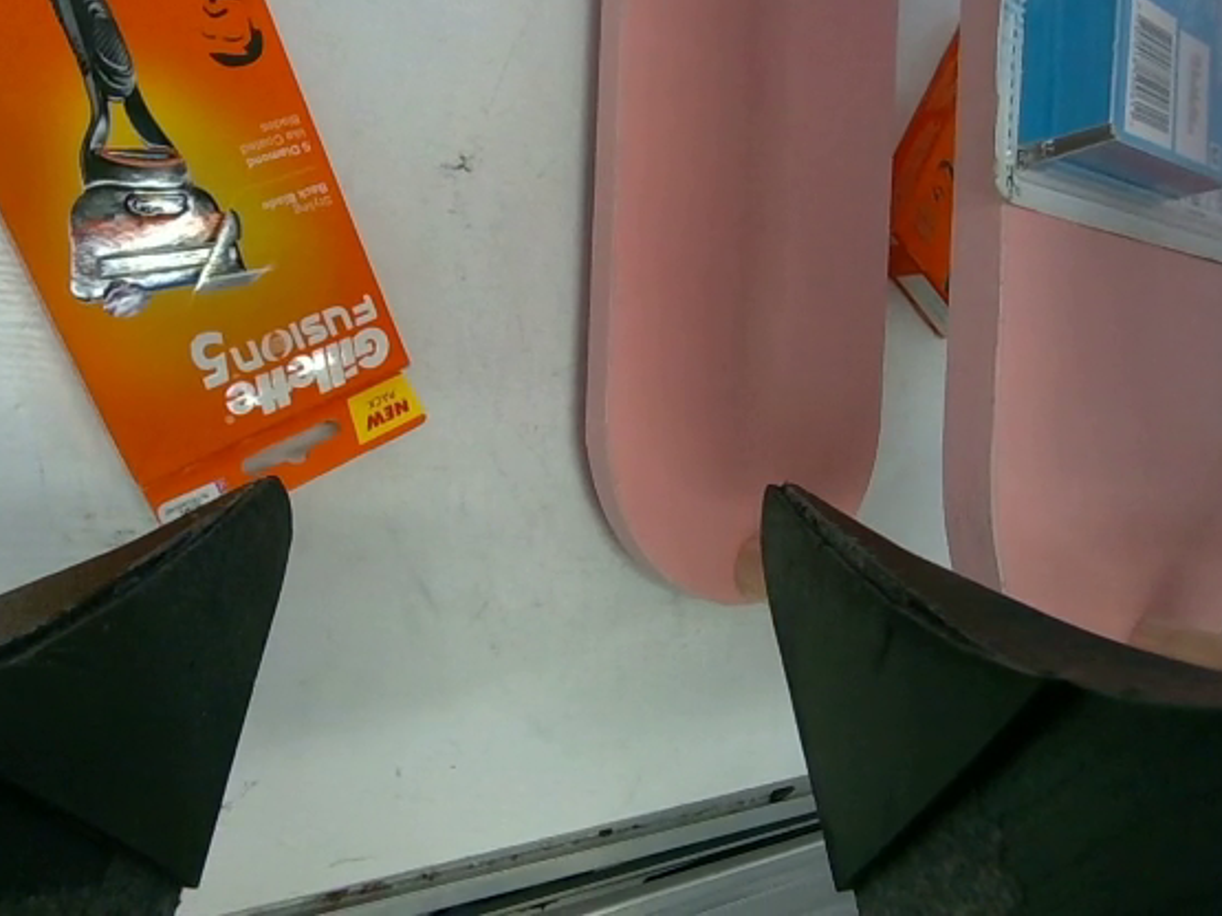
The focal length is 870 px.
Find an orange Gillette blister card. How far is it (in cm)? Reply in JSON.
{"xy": [84, 12], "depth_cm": 25.4}
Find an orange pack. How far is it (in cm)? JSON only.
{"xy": [921, 216], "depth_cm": 47.7}
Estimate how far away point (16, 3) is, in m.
0.245
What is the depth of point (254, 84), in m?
0.281
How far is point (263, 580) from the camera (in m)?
0.136
